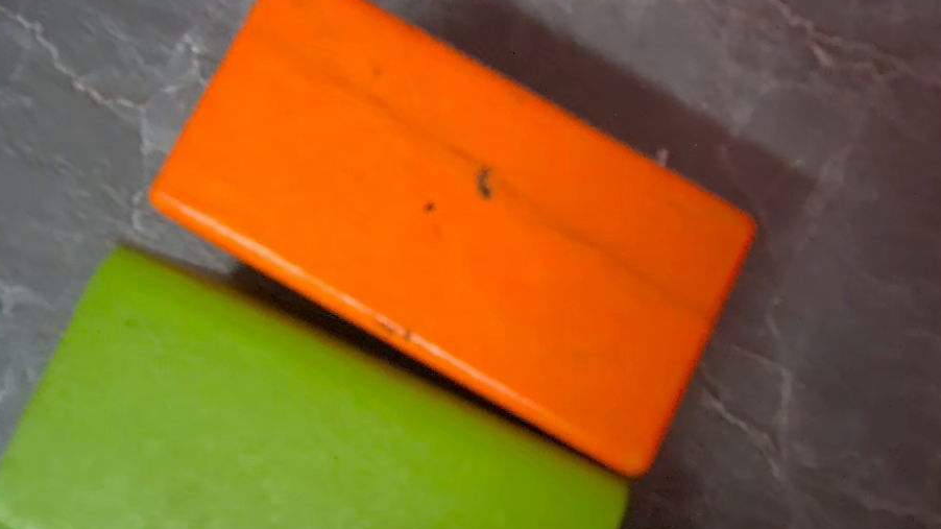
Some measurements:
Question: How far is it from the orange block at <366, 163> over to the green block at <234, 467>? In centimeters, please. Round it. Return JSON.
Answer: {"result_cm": 3}

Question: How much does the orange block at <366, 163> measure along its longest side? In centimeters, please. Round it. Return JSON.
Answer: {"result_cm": 6}

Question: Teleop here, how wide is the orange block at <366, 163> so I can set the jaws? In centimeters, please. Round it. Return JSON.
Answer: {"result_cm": 3}

